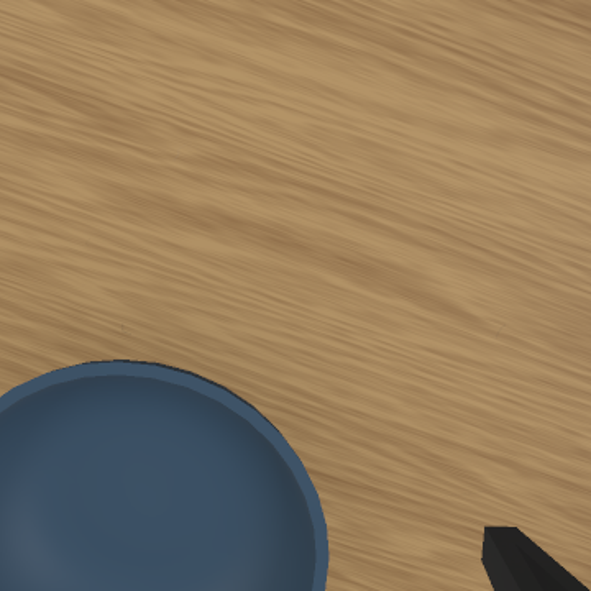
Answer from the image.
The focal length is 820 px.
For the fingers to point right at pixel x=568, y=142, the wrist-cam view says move up.
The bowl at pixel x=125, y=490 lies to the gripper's left.
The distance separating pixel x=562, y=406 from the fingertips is 12.9 centimeters.
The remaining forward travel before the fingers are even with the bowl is 9.1 centimeters.
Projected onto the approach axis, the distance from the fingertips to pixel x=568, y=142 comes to 9.3 centimeters.
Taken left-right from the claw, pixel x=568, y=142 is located 8.4 centimeters to the right.
